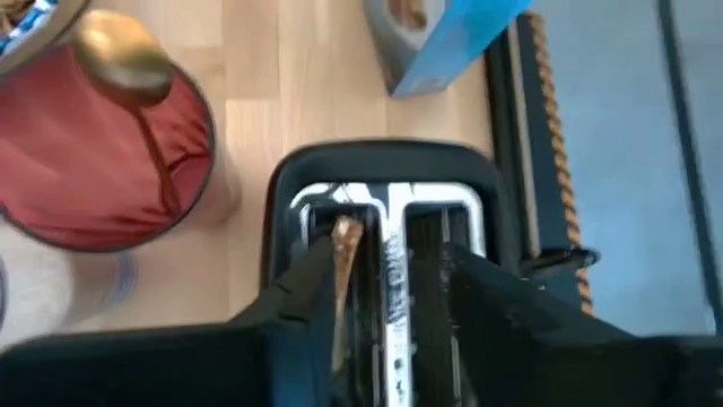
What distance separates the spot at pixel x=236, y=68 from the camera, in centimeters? about 32.5 centimeters
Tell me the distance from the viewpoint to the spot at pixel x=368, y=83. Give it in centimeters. about 34.3 centimeters
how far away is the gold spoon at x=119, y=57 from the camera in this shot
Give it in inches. about 5.9 inches
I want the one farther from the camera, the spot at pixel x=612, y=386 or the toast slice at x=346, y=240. the toast slice at x=346, y=240
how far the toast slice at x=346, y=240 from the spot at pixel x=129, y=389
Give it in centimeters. about 12.1 centimeters
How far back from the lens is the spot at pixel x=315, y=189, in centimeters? about 15.8 centimeters
